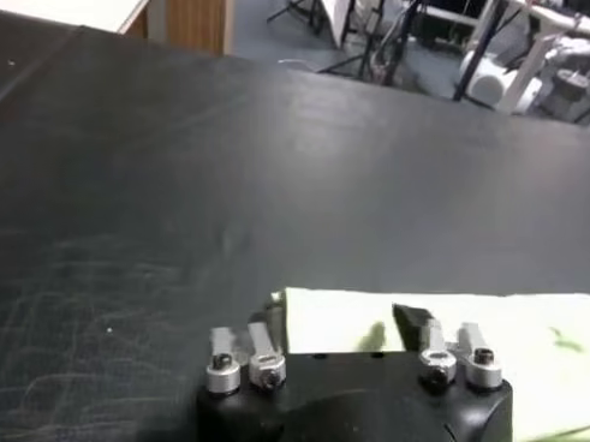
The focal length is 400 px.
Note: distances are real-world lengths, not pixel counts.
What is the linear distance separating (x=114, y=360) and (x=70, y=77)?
11.58 inches

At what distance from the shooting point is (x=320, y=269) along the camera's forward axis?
0.267 meters

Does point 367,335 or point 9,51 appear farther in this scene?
point 9,51

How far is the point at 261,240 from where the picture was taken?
27.7 centimetres

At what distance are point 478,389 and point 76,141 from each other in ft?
1.042

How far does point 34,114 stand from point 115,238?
0.153 meters

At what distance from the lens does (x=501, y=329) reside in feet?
0.822

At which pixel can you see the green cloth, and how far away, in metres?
(517,335), 0.247 metres

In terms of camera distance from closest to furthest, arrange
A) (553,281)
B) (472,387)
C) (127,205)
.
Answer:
1. (472,387)
2. (127,205)
3. (553,281)

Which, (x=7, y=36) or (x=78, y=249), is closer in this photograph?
(x=78, y=249)

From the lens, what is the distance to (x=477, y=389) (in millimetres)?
149

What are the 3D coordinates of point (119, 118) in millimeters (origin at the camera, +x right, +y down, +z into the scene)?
(-149, -87, 347)

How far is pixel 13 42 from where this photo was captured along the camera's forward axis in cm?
40.3

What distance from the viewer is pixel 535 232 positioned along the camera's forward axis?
35.4 centimetres

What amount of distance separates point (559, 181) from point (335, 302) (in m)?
0.354

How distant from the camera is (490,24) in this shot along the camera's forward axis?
2076 mm

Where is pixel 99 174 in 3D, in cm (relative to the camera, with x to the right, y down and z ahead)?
(-14.0, -3.3, 29.3)

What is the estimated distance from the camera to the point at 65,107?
1.124 ft
